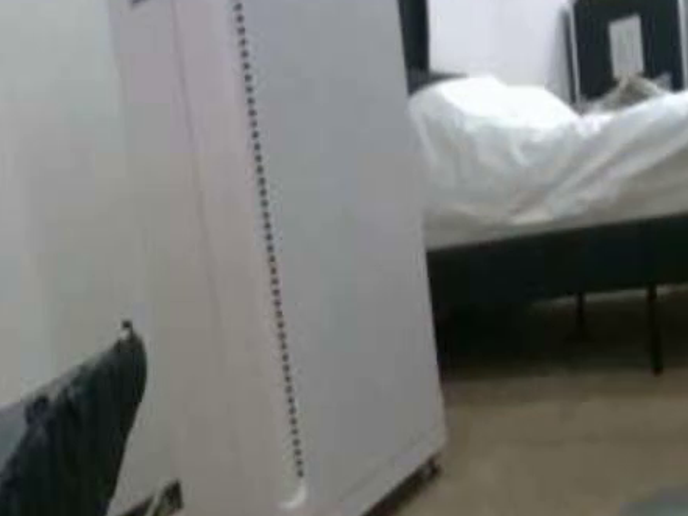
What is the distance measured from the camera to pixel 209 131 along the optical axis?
1.225 metres

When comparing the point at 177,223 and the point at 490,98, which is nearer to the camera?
the point at 177,223

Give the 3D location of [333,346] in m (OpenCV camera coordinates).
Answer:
(-0.017, 0.118, 1.320)

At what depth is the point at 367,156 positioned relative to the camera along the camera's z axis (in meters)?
1.447

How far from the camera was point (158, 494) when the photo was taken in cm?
173.6

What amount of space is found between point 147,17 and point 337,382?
1.796 feet

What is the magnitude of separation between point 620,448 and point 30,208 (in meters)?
1.252

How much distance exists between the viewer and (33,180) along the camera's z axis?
60.41 inches

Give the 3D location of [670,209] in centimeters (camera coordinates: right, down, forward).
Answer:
(84.6, -9.5, 191.5)

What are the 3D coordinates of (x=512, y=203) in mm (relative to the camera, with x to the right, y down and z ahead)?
(478, -114, 2125)

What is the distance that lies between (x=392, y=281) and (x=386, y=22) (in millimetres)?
385

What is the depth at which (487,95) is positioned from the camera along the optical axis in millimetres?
2277

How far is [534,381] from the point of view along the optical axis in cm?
216.1

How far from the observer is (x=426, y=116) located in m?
2.284

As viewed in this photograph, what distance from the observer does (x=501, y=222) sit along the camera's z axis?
2.146m

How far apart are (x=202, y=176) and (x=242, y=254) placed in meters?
0.117

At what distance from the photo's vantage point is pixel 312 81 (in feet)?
4.344

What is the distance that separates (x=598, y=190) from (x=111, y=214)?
1225 mm

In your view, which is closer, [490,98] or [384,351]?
[384,351]

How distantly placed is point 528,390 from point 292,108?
3.619 ft

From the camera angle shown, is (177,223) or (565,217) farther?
(565,217)
